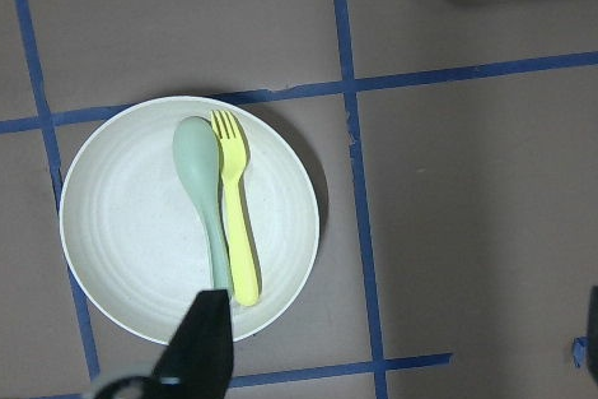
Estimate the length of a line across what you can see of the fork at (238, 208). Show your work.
True span ≈ 15.5 cm
Endpoints: (226, 111), (251, 305)
Span in pixels = √((251 - 226)² + (305 - 111)²) = 196 px
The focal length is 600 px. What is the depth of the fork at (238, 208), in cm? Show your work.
Depth = focal length · true span / span in pixels = 600 · 15.5 / 196 = 47.4 cm
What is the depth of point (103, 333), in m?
0.50
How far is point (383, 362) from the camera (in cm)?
50.5
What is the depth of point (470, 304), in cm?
49.7
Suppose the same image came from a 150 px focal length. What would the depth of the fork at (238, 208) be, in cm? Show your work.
Depth = focal length · true span / span in pixels = 150 · 15.5 / 196 = 11.9 cm
